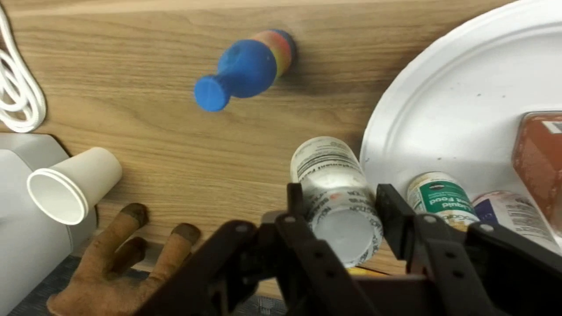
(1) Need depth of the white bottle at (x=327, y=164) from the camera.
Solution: 17.9 centimeters
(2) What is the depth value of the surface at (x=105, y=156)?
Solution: 34.3 centimeters
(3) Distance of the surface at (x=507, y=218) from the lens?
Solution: 22.0 centimeters
